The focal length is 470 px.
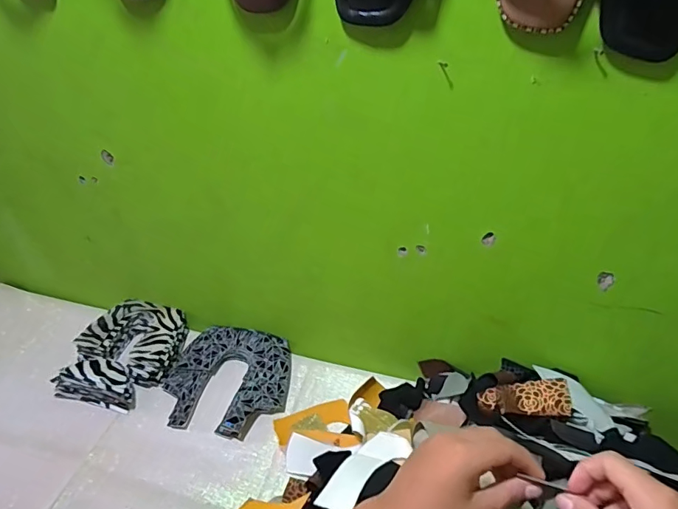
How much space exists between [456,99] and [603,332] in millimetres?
379

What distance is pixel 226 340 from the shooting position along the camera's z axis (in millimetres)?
821

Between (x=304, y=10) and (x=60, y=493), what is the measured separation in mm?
696

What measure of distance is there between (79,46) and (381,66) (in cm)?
42.0

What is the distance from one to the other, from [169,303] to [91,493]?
0.359m

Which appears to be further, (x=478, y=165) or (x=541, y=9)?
(x=478, y=165)

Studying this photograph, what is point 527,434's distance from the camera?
580 mm

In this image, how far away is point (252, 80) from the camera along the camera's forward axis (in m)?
0.570

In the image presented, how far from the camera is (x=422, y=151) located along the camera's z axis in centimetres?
56.4

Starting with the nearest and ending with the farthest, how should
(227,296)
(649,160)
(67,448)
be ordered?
(649,160) < (67,448) < (227,296)

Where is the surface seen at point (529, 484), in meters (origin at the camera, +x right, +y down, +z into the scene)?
(0.146, 0.176, 0.358)

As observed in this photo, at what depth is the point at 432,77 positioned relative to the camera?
50.6 cm

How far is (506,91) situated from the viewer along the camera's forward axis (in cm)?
49.2

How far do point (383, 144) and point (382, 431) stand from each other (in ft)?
1.173

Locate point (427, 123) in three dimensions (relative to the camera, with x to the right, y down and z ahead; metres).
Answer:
(0.102, -0.151, 0.541)

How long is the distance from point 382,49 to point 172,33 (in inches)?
10.46

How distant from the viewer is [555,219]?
0.559 m

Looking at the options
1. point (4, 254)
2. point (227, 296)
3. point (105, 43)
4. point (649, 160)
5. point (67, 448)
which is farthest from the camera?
point (4, 254)

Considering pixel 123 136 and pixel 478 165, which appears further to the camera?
pixel 123 136

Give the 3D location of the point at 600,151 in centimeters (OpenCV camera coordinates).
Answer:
(28.2, -11.1, 50.4)

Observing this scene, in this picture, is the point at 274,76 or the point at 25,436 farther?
the point at 25,436

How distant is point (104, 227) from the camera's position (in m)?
0.845

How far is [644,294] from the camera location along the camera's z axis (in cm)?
58.7
